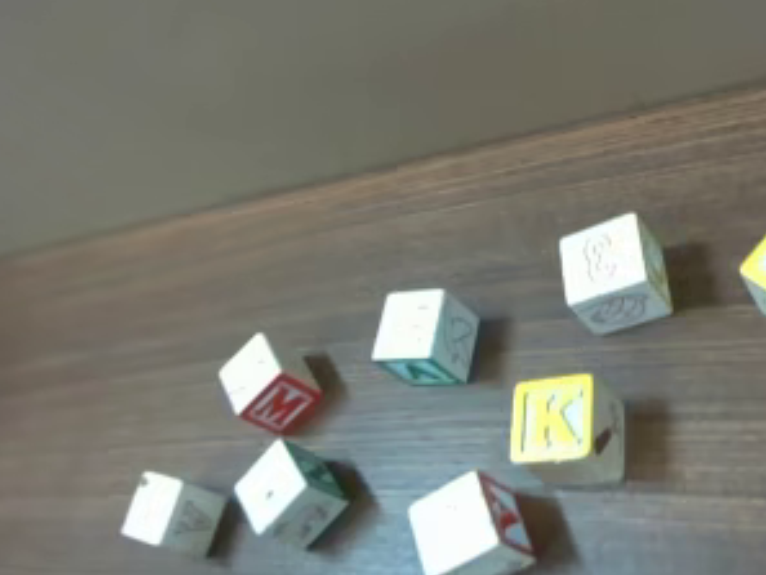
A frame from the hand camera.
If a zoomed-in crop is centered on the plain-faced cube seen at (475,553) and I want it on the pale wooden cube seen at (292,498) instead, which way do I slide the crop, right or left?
Left.

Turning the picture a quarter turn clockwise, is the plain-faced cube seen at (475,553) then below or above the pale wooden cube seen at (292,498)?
Below.

